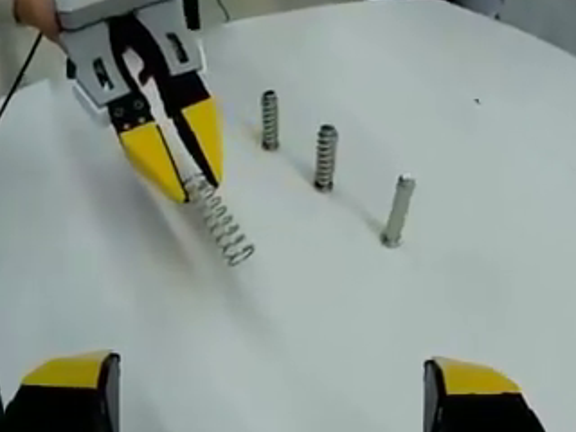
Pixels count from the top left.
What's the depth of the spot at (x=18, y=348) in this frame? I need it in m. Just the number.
0.198
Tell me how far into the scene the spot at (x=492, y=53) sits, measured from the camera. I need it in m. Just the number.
0.624
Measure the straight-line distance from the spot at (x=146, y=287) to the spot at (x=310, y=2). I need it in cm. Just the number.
425.9
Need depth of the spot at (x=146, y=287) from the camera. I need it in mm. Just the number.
243
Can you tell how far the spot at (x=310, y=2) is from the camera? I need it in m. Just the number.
3.745
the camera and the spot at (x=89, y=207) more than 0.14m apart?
Yes.
